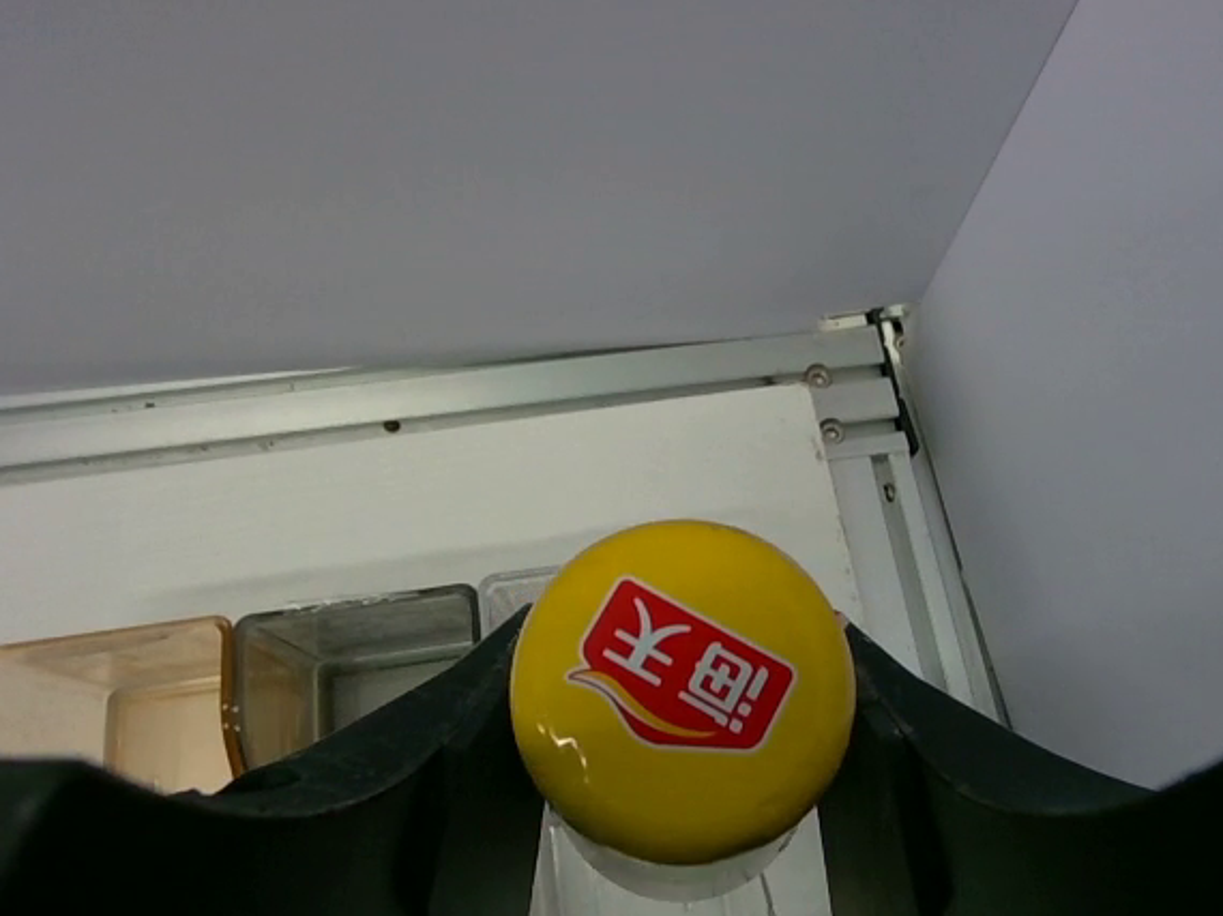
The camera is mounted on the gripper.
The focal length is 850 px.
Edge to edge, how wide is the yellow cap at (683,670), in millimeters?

37

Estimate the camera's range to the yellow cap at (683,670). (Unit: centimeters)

8.6

